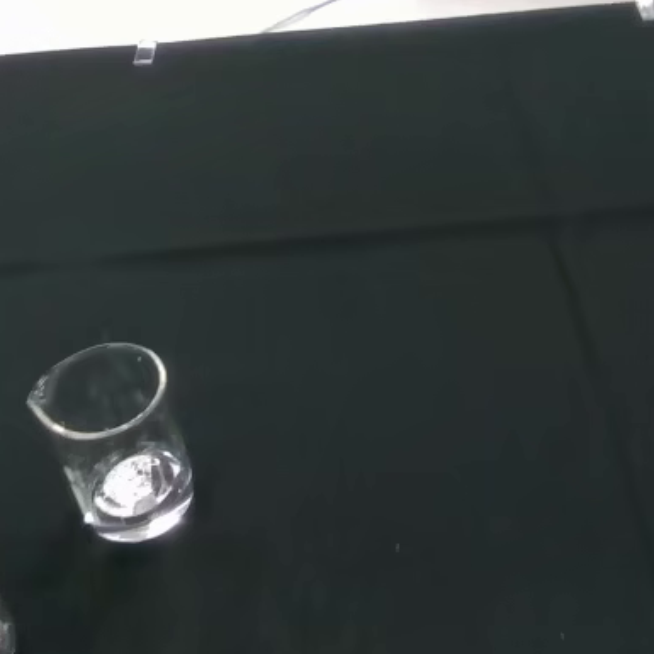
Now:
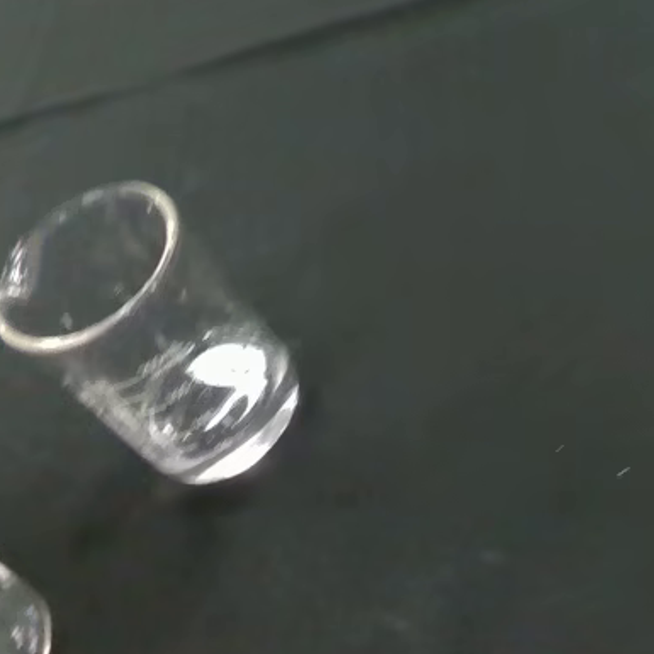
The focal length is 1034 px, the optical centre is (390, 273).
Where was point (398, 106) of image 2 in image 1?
[263, 308]
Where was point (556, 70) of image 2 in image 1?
[368, 303]
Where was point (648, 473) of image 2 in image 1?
[415, 544]
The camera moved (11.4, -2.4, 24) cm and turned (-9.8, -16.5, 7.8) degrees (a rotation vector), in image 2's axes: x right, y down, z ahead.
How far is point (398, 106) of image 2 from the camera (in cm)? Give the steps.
In image 1: (263, 308)
Lens distortion: small
Without the rotation = (263, 308) rotated by (9.8, 16.5, -7.8) degrees = (557, 126)
Parallax in x = 557 - 398 = 159 px
Pixels from centre = 557 - 390 = 167 px
Depth = (focal length * move right - pixels from centre * move ahead) / parallax = (1034 * 11.4 - 167 * 24) / 159 = (11787.6 - 4008) / 159 = 7779.6 / 159 = 48.9 cm
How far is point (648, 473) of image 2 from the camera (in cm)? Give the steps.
In image 1: (415, 544)
Lens distortion: small
Without the rotation = (415, 544) rotated by (9.8, 16.5, -7.8) degrees = (744, 343)
Parallax in y = 343 - 473 = -130 px
Pixels from centre = 343 - 273 = 70 px
Depth = (focal length * move down - pixels from centre * move ahead) / parallax = (1034 * (-2.4) - 70 * 24) / (-130) = (-2481.6 - 1680) / (-130) = -4161.6 / (-130) = 32.0 cm
